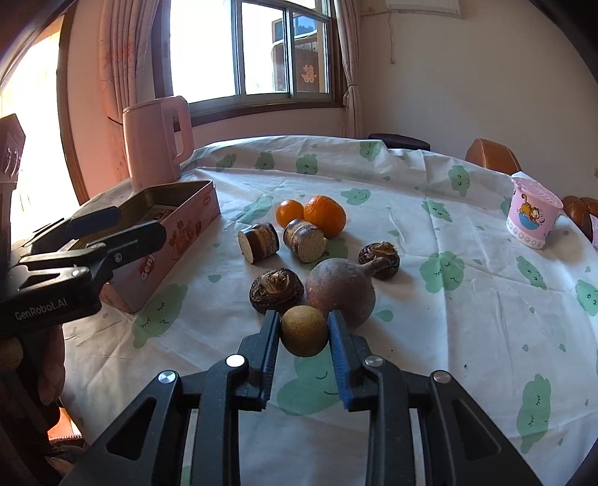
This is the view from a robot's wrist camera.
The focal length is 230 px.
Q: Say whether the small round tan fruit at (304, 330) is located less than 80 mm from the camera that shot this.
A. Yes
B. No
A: B.
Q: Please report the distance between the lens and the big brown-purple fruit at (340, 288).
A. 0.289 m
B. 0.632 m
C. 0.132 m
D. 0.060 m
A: C.
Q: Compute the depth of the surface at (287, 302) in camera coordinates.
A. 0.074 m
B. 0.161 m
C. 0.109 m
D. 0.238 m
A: B.
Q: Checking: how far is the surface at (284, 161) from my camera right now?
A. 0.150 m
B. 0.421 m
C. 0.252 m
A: B.
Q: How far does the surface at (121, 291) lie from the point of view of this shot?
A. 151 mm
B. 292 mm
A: A.
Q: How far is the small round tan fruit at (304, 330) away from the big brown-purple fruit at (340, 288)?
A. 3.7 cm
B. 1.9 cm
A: A.
